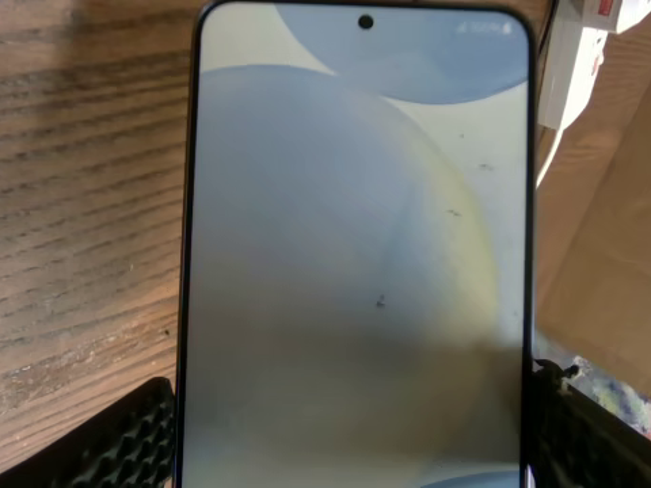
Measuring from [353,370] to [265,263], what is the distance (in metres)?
0.027

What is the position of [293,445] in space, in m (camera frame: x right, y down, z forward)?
(-0.006, 0.041, 0.089)

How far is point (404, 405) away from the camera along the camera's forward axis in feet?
0.288

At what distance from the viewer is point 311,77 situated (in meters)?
0.084

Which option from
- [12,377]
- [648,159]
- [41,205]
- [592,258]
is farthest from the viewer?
[592,258]

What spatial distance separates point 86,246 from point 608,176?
2.718ft

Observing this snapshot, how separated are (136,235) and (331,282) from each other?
11.1 cm

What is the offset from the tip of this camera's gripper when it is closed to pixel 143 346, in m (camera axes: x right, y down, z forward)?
(-0.082, 0.011, 0.101)

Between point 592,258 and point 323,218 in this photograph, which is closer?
point 323,218

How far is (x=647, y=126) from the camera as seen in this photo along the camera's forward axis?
686 mm

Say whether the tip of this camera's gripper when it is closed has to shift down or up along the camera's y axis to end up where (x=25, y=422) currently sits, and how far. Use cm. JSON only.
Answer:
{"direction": "down", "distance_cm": 3.6}

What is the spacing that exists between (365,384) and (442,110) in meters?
0.056

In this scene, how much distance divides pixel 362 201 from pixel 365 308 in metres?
0.021

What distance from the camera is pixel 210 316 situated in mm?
85

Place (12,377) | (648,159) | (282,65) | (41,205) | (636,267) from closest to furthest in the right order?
(282,65)
(41,205)
(12,377)
(648,159)
(636,267)

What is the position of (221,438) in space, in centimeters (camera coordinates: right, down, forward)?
(-2.1, 3.9, 8.8)

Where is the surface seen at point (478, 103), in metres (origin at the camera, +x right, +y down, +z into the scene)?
(0.030, -0.027, 0.084)

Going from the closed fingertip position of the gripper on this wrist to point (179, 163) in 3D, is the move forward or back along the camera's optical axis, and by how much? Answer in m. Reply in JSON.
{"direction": "forward", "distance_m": 0.072}

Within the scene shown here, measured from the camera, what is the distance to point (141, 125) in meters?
0.150

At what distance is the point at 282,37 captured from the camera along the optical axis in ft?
0.274

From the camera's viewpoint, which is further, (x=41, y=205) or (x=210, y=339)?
(x=41, y=205)

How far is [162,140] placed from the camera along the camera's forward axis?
0.158 m

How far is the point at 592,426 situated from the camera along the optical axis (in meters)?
0.072

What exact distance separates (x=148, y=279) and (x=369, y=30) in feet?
0.455

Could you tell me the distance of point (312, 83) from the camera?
84 mm

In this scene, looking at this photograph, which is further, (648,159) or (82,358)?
(648,159)

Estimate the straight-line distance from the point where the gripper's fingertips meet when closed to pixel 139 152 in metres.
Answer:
0.110
